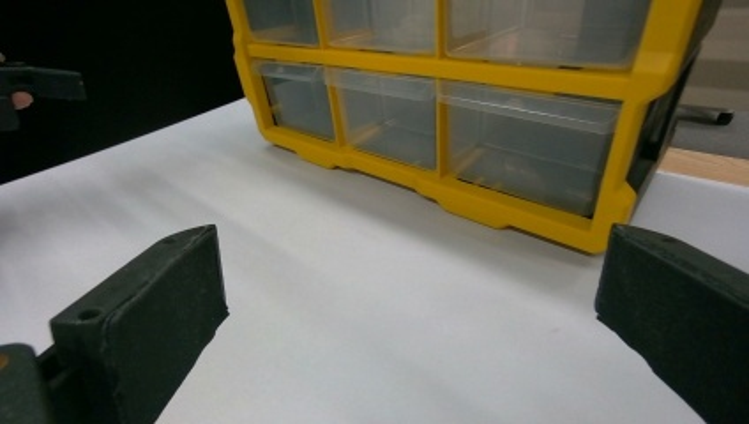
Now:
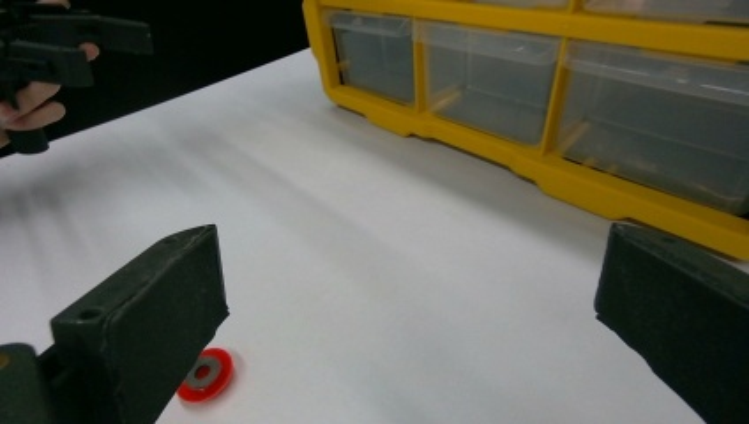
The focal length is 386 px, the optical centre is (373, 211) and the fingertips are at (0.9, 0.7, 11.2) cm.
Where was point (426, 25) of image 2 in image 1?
[336, 71]
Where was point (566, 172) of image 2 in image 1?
[458, 190]
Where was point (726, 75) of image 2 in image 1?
[546, 103]
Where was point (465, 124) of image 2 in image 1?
[378, 154]
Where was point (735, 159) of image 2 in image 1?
[585, 171]
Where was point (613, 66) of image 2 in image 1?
[472, 99]
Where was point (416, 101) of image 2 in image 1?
[336, 137]
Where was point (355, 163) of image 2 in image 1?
[283, 194]
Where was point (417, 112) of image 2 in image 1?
[339, 146]
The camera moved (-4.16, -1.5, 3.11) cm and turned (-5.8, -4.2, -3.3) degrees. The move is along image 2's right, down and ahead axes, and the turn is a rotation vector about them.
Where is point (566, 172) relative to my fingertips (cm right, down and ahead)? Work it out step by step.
In image 1: (458, 190)
Lens distortion: small
Corrected for the turn = (458, 190) rotated by (5.8, 4.2, 3.3) degrees = (492, 156)
Shift in x = 492 - 566 = -74 px
Pixels from centre = 492 - 373 = 119 px
Depth = (focal length · move right - pixels from centre · move ahead) / shift = (386 · (-4.16) - 119 · 3.11) / (-74) = (-1605.76 - 370.09) / (-74) = -1975.85 / (-74) = 26.7 cm
Right of the camera = (x - centre x) · depth / focal length = (566 - 373) · 26.7 / 386 = 13.3 cm
Down from the camera = (y - centre y) · depth / focal length = (172 - 211) · 26.7 / 386 = -2.7 cm
Offset = (right, down, depth) - fingertips = (13.3, -2.7, 26.7) - (0.9, 0.7, 11.2) = (12.4, -3.4, 15.5) cm
Between the fingers? no
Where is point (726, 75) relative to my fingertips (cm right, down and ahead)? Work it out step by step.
In image 1: (546, 103)
Lens distortion: small
Corrected for the turn = (546, 103) rotated by (5.8, 4.2, 3.3) degrees = (596, 66)
Shift in x = 596 - 726 = -130 px
Pixels from centre = 596 - 373 = 223 px
Depth = (focal length · move right - pixels from centre · move ahead) / shift = (386 · (-4.16) - 223 · 3.11) / (-130) = (-1605.76 - 693.53) / (-130) = -2299.29 / (-130) = 17.7 cm
Right of the camera ≈ 16.4 cm
Down from the camera ≈ -6.3 cm
Offset = (right, down, depth) - fingertips = (16.4, -6.3, 17.7) - (0.9, 0.7, 11.2) = (15.5, -7.0, 6.5) cm
Between the fingers? no
